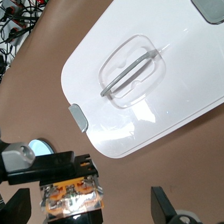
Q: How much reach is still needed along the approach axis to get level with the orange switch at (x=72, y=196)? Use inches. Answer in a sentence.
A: Only counting the approach direction, the orange switch at (x=72, y=196) is forward of the fingertip plane by 0.8 inches.
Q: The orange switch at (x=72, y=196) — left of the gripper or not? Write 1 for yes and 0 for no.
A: 1
